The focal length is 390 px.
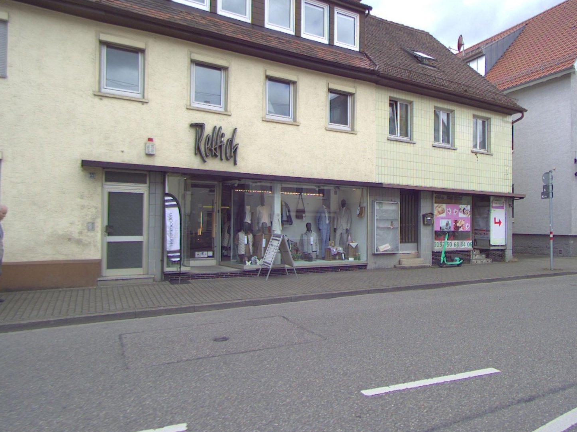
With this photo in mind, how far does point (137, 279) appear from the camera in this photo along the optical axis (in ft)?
29.3

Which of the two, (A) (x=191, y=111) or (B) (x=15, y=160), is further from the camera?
(A) (x=191, y=111)

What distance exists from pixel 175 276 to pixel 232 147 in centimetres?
339

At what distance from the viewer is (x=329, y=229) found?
1320 centimetres

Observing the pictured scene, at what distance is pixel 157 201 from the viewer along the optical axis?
945 centimetres

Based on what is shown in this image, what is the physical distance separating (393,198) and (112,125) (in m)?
8.35

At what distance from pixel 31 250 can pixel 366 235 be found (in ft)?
28.4

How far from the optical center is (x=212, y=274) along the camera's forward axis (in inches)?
379

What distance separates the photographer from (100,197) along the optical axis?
9035 millimetres

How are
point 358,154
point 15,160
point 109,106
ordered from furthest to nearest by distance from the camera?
point 358,154 → point 109,106 → point 15,160

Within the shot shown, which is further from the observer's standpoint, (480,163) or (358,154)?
(480,163)

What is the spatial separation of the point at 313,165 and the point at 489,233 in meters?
8.05

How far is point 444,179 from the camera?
13751 mm

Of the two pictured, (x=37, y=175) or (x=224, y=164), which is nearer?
(x=37, y=175)

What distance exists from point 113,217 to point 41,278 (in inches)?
72.3

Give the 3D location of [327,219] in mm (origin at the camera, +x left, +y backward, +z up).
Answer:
(-1291, -12956, -121)

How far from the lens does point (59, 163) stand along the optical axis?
338 inches

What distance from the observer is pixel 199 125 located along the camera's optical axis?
9815 millimetres

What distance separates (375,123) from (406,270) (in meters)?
4.53

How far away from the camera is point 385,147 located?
12499 mm

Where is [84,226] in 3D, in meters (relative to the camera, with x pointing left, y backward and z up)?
(4.46, -8.80, -0.22)

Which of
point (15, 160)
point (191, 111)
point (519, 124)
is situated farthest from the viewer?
point (519, 124)

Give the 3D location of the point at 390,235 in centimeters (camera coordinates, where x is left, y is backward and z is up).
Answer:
(-329, -1256, -60)
